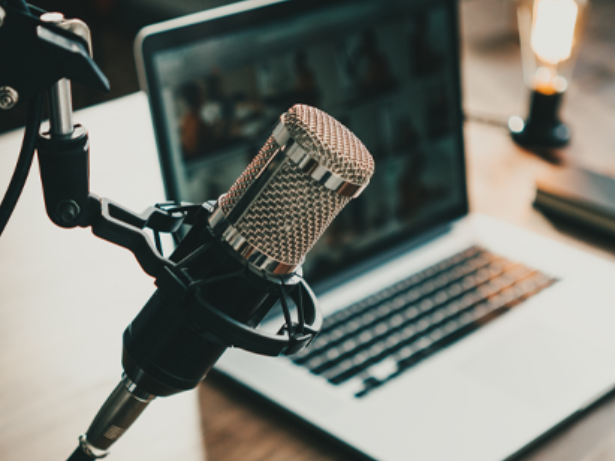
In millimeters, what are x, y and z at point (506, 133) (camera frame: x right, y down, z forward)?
(314, -152, 1241)

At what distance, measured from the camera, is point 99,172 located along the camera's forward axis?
1.06 metres

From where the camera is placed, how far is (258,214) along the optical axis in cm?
37

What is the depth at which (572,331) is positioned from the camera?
0.78 meters

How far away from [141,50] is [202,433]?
35 centimetres

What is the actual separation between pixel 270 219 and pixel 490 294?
1.71 feet

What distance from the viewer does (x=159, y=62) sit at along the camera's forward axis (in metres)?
0.73

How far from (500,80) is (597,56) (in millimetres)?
238

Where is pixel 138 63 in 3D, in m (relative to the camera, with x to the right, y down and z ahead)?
(-0.16, -0.16, 0.75)

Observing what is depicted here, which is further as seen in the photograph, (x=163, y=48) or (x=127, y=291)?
(x=127, y=291)

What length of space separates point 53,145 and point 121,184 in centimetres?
70

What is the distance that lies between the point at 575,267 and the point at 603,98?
58 centimetres

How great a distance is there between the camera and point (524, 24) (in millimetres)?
1290

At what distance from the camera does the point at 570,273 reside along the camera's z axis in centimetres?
88

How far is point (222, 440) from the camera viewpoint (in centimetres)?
67

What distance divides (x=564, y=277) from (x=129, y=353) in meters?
0.59

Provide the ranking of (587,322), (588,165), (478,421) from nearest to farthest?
(478,421) < (587,322) < (588,165)

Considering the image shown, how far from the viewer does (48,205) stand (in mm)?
370

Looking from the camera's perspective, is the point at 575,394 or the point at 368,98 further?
the point at 368,98

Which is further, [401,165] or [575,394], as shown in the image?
[401,165]

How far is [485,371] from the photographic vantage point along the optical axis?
72 centimetres

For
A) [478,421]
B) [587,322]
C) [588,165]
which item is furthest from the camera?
[588,165]

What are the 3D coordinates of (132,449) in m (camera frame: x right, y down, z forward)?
(-0.15, 0.18, 0.66)
